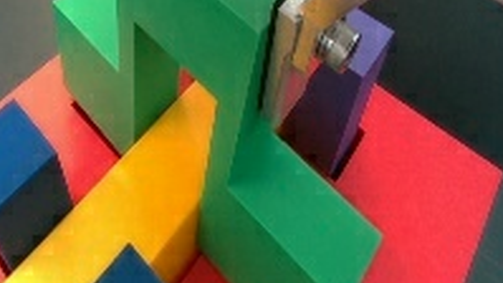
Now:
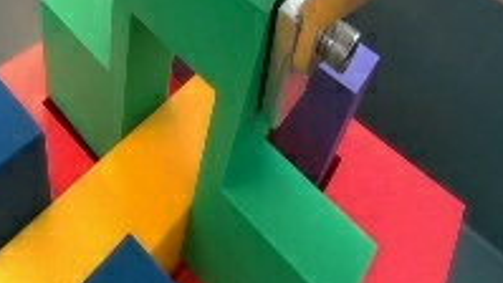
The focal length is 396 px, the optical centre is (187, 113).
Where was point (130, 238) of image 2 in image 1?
[130, 249]
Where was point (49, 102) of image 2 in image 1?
[73, 102]
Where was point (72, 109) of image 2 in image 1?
[96, 111]
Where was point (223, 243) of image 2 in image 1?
[229, 237]
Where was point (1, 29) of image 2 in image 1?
[39, 28]
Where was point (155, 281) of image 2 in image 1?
out of view
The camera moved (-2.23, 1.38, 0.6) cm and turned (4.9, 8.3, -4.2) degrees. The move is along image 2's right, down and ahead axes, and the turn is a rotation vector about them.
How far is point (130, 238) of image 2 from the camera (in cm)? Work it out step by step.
Match in image 1: (130, 249)
Lens distortion: small, but non-square pixels can throw off triangulation
Depth by eye ≈ 11.0 cm
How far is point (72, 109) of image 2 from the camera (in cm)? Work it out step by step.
Match in image 1: (96, 111)
Lens distortion: small
Without the rotation = (96, 111) rotated by (-4.9, -8.3, 4.2) degrees = (32, 136)
Parallax in x = 32 − 72 = -40 px
Pixels from centre = 32 − 187 = -155 px
Depth = (focal length × move right − pixels from centre × move ahead) / parallax = (396 × (-2.23) − (-155) × 0.6) / (-40) = (-883.08 − (-93)) / (-40) = -790.08 / (-40) = 19.8 cm
